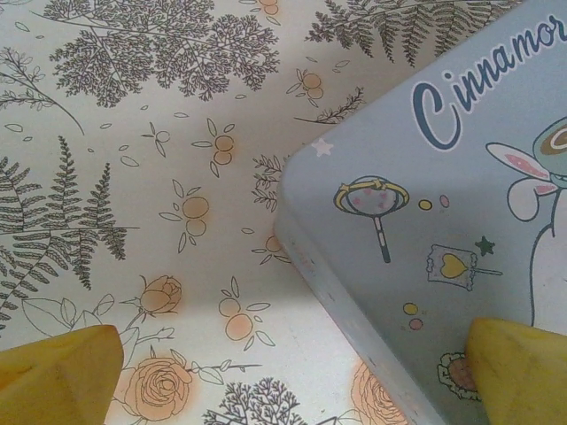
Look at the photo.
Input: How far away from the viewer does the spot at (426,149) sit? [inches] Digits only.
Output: 4.2
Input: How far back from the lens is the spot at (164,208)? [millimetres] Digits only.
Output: 170
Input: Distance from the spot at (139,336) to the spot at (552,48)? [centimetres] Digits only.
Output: 19.9
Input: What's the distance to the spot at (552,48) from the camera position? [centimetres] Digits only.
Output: 11.9
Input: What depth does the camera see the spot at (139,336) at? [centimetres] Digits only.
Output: 15.5
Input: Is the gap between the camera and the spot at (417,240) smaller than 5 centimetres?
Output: No
